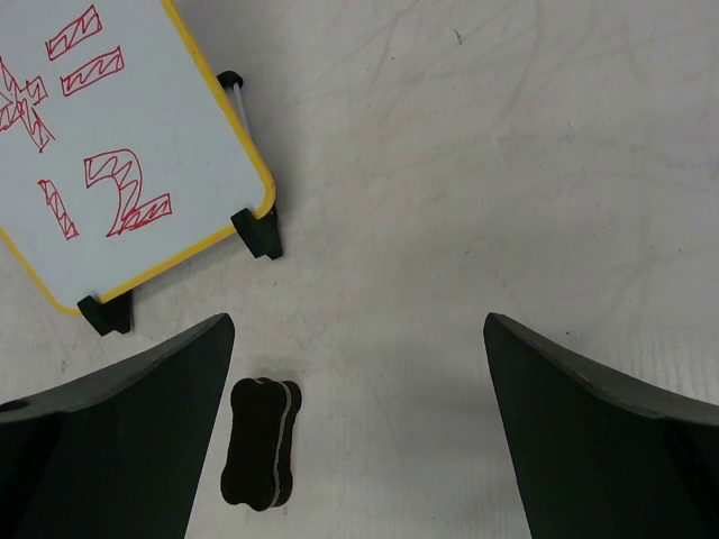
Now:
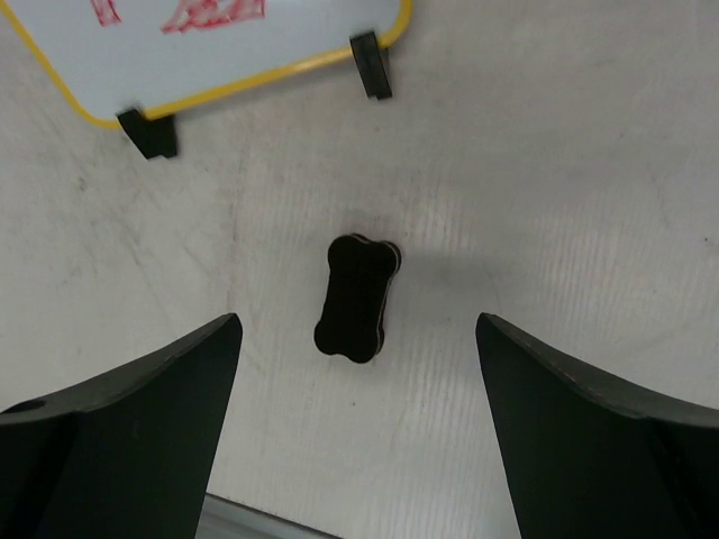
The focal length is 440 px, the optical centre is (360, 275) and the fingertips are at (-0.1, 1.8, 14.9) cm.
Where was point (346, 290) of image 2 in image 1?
[246, 432]
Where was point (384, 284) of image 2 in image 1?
[278, 421]
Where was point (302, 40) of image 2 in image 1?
[203, 225]
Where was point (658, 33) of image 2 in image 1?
[475, 168]
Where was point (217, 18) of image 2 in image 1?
[141, 221]
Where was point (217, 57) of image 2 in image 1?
[145, 248]
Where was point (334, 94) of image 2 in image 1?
[243, 262]
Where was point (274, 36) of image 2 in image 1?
[181, 226]
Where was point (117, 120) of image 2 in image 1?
[78, 308]
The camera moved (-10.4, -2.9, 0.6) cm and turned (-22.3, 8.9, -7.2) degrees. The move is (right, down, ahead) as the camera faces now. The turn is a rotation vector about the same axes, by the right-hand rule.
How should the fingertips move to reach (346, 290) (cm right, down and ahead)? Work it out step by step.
Same point in image 1: (246, 432)
Lens distortion: small
Corrected for the turn = (246, 432) rotated by (22.3, -8.9, 7.2) degrees = (169, 239)
Shift in x = 169 - 346 = -177 px
Pixels from centre = 169 - 360 = -191 px
Depth = (focal length * move right - pixels from centre * move ahead) / shift = (440 * (-10.4) - (-191) * 0.6) / (-177) = (-4576 - (-114.6)) / (-177) = -4461.4 / (-177) = 25.2 cm
Right of the camera = (x - centre x) * depth / focal length = (346 - 360) * 25.2 / 440 = -0.8 cm
Down from the camera = (y - centre y) * depth / focal length = (290 - 275) * 25.2 / 440 = 0.9 cm
From the fingertips = (right, down, depth) - fingertips = (-0.8, 0.9, 25.2) - (-0.1, 1.8, 14.9) = (-0.7, -0.9, 10.3) cm
Between the fingers? no
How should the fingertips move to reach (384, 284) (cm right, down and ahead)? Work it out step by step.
Same point in image 1: (278, 421)
Lens distortion: small
Corrected for the turn = (278, 421) rotated by (22.3, -8.9, 7.2) degrees = (202, 232)
Shift in x = 202 - 384 = -182 px
Pixels from centre = 202 - 360 = -158 px
Depth = (focal length * move right - pixels from centre * move ahead) / shift = (440 * (-10.4) - (-158) * 0.6) / (-182) = (-4576 - (-94.8)) / (-182) = -4481.2 / (-182) = 24.6 cm
Right of the camera = (x - centre x) * depth / focal length = (384 - 360) * 24.6 / 440 = 1.3 cm
Down from the camera = (y - centre y) * depth / focal length = (284 - 275) * 24.6 / 440 = 0.5 cm
From the fingertips = (right, down, depth) - fingertips = (1.3, 0.5, 24.6) - (-0.1, 1.8, 14.9) = (1.4, -1.3, 9.7) cm
Between the fingers? no
